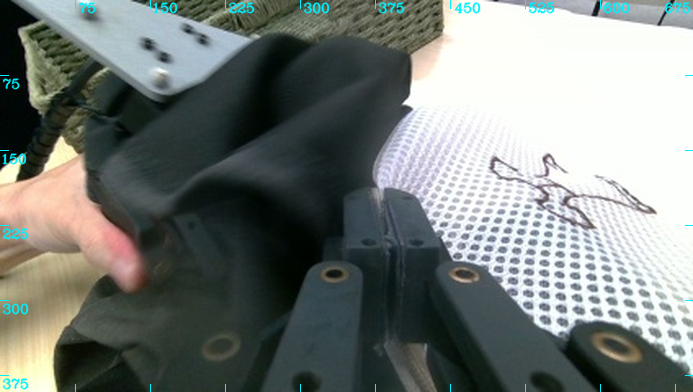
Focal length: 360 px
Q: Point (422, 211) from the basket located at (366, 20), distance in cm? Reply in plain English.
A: I'd say 29.6 centimeters.
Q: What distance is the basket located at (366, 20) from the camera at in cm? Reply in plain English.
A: Estimated at 33.7 centimeters.
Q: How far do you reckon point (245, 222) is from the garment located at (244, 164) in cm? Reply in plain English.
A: Estimated: 1.6 centimeters.
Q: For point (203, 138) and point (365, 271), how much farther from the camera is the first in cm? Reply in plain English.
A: It's 2.4 centimeters deeper.
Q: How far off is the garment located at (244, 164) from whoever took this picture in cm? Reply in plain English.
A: Depth: 9.4 centimeters.
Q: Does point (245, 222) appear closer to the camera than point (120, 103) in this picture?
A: Yes
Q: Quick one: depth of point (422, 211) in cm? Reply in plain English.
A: Depth: 9.4 centimeters.
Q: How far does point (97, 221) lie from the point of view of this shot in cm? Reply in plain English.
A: Roughly 16.2 centimeters from the viewpoint.
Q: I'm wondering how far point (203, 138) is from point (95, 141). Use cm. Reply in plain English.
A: About 8.0 centimeters.
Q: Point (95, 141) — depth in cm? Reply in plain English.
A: Depth: 15.0 centimeters.
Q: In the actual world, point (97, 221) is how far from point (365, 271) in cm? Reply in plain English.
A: I'd say 14.5 centimeters.
